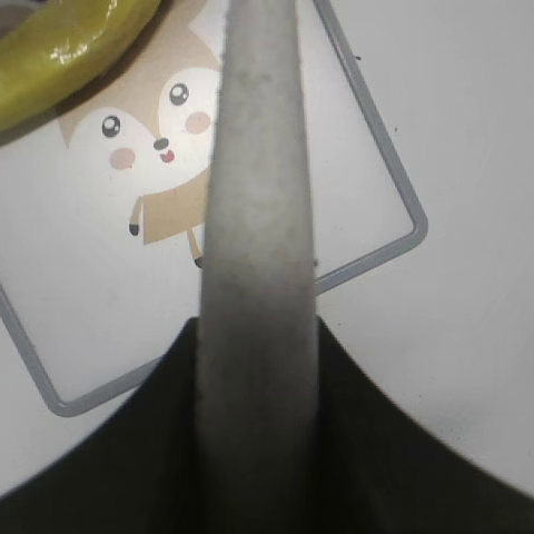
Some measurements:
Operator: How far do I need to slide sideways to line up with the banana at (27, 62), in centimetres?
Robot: left 10.0 centimetres
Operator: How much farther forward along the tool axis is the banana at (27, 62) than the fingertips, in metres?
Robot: approximately 0.163 metres
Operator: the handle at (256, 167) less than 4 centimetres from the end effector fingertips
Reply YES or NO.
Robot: NO
